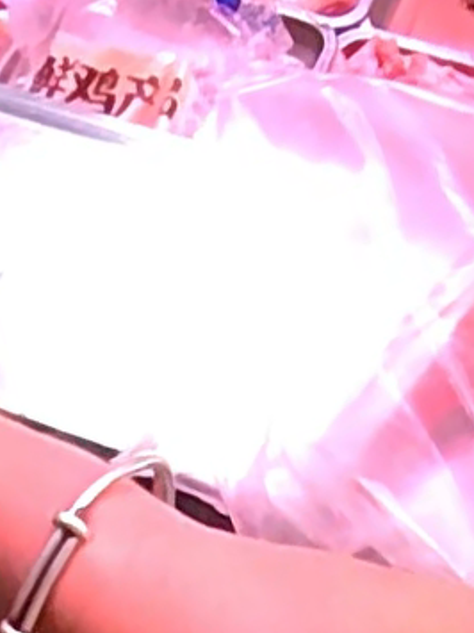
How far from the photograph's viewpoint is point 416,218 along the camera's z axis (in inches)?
22.87

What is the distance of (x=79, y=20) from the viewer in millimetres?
910

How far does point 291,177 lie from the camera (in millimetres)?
585

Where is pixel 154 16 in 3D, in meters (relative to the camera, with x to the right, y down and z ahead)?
(-0.070, -0.260, 0.925)

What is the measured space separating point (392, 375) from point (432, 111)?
0.141 meters

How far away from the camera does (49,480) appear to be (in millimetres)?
242

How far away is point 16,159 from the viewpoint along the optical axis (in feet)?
2.143

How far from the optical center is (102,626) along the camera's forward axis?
0.211 m

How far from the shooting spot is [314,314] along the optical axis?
630mm

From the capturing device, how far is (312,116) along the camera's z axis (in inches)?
21.85

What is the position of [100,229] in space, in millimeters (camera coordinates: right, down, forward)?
(-80, -51, 623)

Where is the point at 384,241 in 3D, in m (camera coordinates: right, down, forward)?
(0.087, -0.044, 0.595)

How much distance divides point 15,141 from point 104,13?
283 mm

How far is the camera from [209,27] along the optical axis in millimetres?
924

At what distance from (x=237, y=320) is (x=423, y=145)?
0.164m
